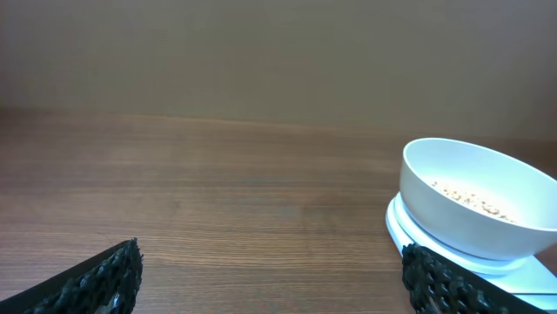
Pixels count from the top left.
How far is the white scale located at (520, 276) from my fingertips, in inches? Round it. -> 13
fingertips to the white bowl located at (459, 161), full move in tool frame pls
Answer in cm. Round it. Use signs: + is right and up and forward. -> 24, -10, 26
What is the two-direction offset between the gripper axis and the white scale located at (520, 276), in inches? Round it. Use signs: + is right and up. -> 10, -6
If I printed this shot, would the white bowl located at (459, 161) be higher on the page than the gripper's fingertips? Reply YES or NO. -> YES
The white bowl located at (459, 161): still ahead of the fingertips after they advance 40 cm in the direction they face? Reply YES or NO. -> NO
